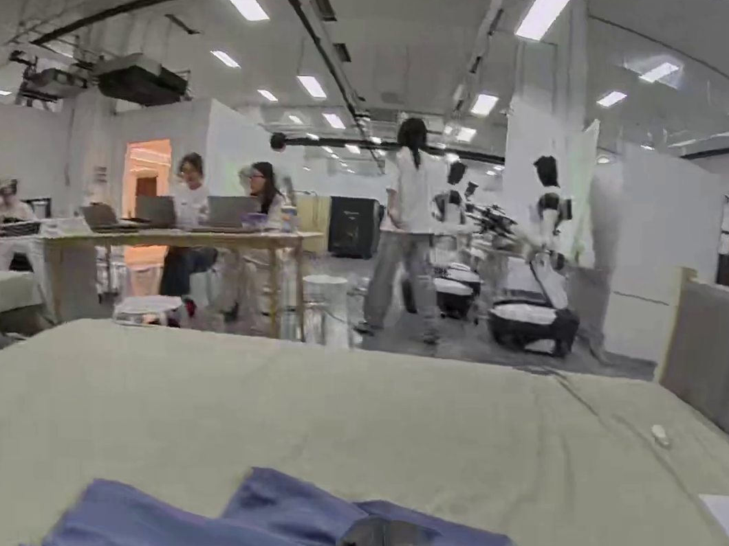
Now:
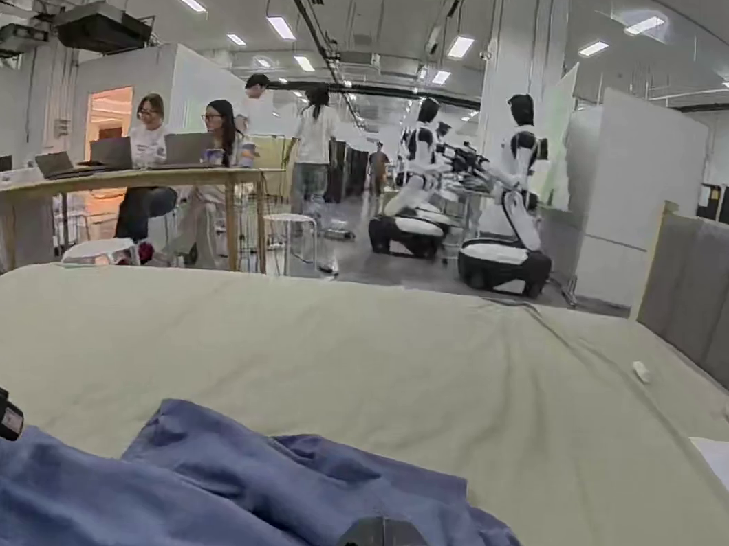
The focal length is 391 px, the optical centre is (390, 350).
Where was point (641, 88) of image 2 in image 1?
[659, 136]
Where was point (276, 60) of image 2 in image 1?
[306, 116]
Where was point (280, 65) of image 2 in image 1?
[311, 121]
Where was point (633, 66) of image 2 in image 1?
[650, 113]
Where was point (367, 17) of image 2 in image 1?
[393, 74]
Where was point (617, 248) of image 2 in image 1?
[641, 304]
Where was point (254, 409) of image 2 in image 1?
[330, 476]
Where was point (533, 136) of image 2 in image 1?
[558, 197]
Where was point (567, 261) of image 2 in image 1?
[594, 318]
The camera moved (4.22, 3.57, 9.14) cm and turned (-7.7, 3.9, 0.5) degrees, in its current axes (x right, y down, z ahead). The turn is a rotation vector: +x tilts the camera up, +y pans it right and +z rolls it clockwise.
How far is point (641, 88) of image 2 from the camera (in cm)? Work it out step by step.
Match in image 1: (659, 136)
Lens distortion: too large to triangulate
Estimated depth ≈ 615.1 cm
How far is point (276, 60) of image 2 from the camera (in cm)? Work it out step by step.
Match in image 1: (306, 116)
Lens distortion: too large to triangulate
Estimated depth ≈ 677.7 cm
